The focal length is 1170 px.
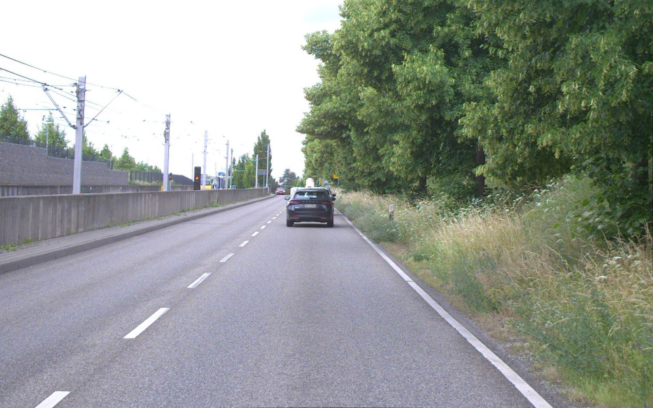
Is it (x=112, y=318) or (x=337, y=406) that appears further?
(x=112, y=318)

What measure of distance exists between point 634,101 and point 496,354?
9.90 ft

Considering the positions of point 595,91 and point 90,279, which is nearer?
point 595,91

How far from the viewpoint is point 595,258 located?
15428 mm

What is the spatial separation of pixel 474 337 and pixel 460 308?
301cm

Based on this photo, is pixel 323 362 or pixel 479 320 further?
pixel 479 320

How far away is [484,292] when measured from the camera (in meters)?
14.5

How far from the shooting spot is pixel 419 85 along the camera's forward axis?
2626cm

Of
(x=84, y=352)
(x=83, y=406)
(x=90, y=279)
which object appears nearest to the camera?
(x=83, y=406)

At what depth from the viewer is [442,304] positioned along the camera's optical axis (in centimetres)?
1533

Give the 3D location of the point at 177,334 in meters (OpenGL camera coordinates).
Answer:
(-1.52, -1.38, -12.02)

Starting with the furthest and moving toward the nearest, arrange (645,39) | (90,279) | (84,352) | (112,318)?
(90,279), (112,318), (645,39), (84,352)

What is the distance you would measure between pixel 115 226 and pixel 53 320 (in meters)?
22.0

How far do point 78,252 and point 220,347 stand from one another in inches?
583

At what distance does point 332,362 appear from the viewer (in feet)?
33.2

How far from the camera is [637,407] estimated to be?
25.9 feet

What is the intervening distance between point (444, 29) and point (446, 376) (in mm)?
19443

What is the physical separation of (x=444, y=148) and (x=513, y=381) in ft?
71.0

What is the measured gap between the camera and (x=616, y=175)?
46.3 ft

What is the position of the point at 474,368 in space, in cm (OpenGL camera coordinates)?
(127, -141, -986)

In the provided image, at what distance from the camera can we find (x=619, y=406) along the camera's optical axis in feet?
26.2

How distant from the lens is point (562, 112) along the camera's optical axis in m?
15.2

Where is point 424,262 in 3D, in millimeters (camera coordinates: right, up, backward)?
(2020, -1243, -23376)
